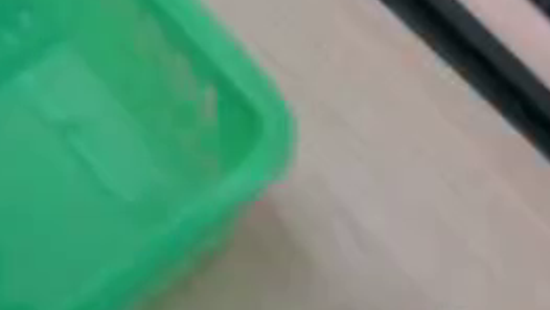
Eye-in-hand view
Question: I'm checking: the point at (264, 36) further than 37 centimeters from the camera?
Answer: nope

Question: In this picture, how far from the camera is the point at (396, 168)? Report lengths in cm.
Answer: 14.3 centimeters

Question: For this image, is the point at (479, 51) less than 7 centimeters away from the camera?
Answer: nope

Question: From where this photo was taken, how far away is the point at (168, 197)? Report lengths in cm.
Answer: 14.4 centimeters

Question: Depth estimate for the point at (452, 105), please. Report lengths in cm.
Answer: 14.6 centimeters

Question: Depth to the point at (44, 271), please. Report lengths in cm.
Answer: 14.2 centimeters

